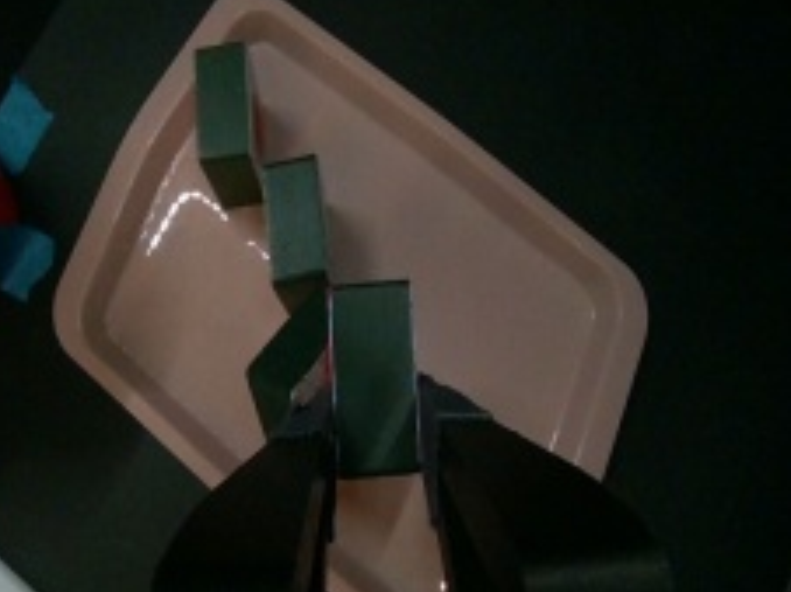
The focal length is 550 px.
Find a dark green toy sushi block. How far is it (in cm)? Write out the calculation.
Location: (225, 110)
Edges: (196, 128), (255, 124)
Size in the image = √((255 − 196)² + (128 − 124)²) = 59 px
Physical size ≈ 2.3 cm
Distance = focal length × physical size / size in the image = 550 × 2.3 / 59 = 21.4 cm
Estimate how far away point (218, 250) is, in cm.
24.5
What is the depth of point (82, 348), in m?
0.227
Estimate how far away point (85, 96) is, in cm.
25.8
